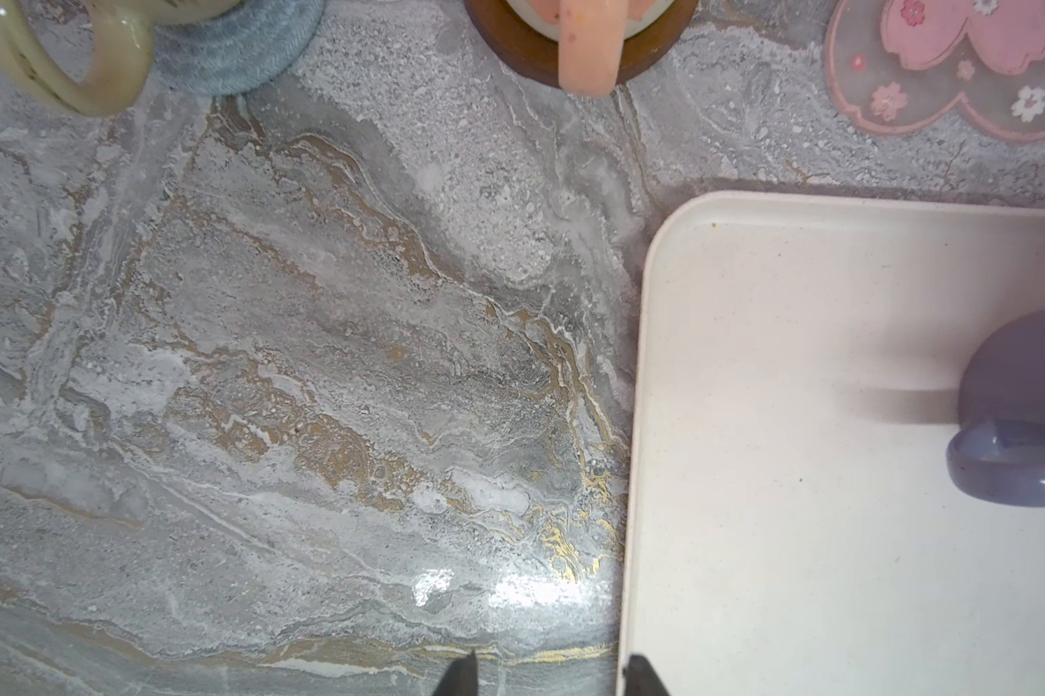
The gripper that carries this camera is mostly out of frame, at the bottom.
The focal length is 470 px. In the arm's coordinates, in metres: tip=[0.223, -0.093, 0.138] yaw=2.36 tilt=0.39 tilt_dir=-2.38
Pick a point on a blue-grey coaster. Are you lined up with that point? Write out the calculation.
Blue-grey coaster: pixel (248, 51)
Where the gripper would land: (541, 504)
Gap right in the image ≈ -0.124 m
Gap up in the image ≈ 0.186 m
Image right, in the arm's axes = (cos(yaw), sin(yaw)) = (cos(2.36), sin(2.36)) = (-0.710, 0.704)
Image up, in the arm's axes = (-sin(yaw), cos(yaw)) = (-0.704, -0.710)
Move = gap right × image right + gap up × image up = -0.124 × (-0.710, 0.704) + 0.186 × (-0.704, -0.710) = (-0.043, -0.219) m
Target = tip + move = (0.223, -0.093) + (-0.043, -0.219) = (0.180, -0.312) m
Distance to move = √((-0.043)² + (-0.219)²) = 0.223 m
Lined up (within 0.02 m)? 0.223 ≥ 0.02, so no
